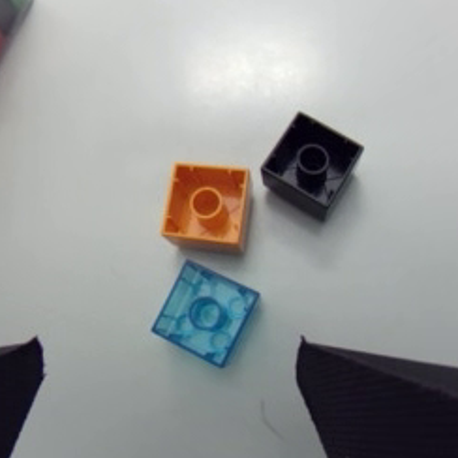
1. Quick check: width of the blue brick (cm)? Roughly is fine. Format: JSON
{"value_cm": 3}
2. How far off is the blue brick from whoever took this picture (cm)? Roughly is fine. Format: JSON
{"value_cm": 16}
